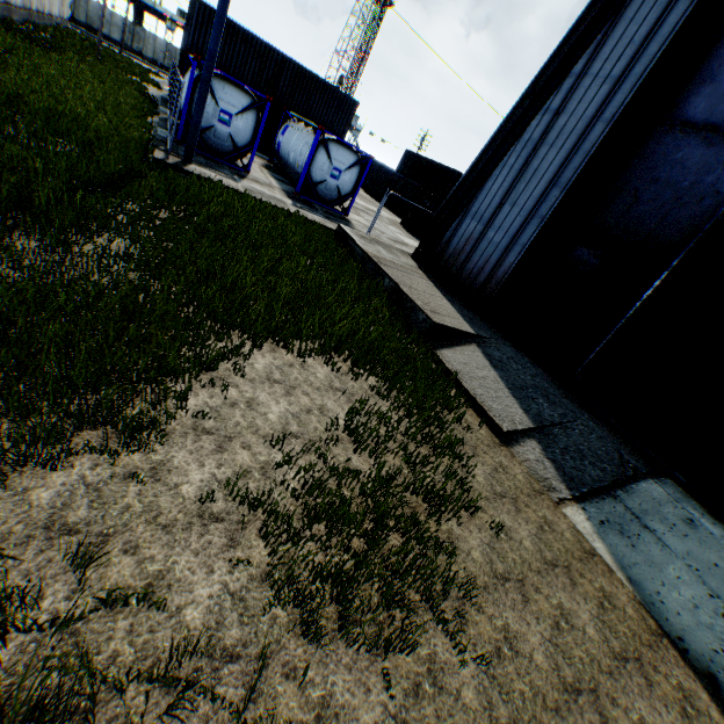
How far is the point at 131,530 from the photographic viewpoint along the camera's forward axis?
9.17ft

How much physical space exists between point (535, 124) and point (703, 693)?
1305cm

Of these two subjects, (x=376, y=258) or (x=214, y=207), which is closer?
(x=214, y=207)

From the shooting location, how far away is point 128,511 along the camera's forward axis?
9.50 ft

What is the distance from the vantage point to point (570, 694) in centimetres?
336

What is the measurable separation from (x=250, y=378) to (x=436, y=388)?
11.5 ft

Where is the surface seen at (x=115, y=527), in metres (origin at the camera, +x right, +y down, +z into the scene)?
(-1.84, 1.23, 2.76)

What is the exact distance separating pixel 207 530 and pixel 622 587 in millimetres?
5312

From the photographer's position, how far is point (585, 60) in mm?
10219

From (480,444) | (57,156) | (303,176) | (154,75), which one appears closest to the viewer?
(480,444)

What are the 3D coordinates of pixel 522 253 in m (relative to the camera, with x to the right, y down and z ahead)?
(4.73, -3.20, 10.95)

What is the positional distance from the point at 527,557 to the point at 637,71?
37.7 feet

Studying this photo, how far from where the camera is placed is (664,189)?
8668 mm

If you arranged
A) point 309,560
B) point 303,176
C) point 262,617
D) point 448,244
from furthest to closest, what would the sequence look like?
point 303,176
point 448,244
point 309,560
point 262,617

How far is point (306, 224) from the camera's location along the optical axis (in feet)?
41.9

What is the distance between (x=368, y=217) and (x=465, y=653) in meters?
22.5

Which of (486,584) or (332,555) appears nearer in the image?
(332,555)

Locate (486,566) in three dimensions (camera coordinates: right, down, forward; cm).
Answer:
(138, 227, 414)

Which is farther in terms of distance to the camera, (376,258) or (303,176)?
(303,176)

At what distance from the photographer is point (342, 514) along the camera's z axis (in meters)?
3.64

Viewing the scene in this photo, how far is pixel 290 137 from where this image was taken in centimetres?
1946

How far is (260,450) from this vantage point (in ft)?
13.1

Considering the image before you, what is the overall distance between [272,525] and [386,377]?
12.5ft
